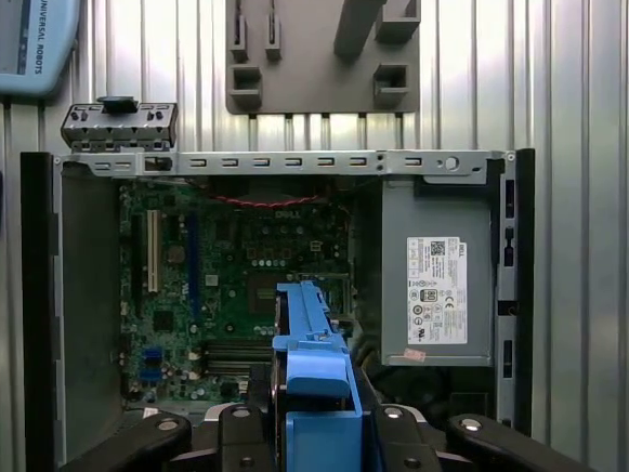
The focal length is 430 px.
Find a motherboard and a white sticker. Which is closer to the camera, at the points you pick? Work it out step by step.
Motherboard: pixel (207, 258), depth ~ 45.7 cm
White sticker: pixel (437, 260), depth ~ 30.8 cm
Compare the depths: 30.8 < 45.7
Answer: white sticker
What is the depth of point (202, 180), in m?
0.324
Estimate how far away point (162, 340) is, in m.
0.460
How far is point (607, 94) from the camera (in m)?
0.458
